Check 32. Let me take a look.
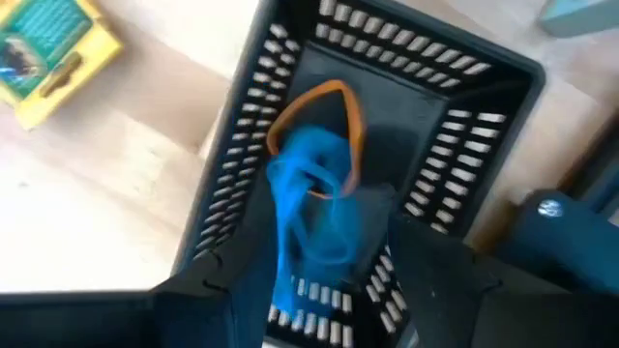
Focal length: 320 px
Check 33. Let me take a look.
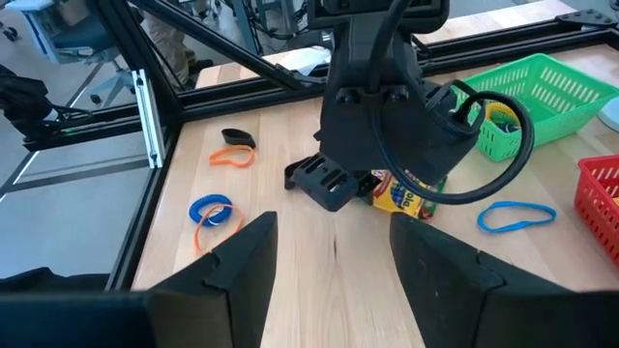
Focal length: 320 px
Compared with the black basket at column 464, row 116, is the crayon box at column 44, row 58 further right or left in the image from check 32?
left

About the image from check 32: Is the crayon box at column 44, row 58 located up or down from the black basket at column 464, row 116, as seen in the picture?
up

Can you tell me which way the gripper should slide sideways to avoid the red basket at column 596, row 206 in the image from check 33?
left

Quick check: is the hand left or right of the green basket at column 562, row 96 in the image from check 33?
left

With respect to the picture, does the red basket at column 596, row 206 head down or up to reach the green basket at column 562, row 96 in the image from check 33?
up

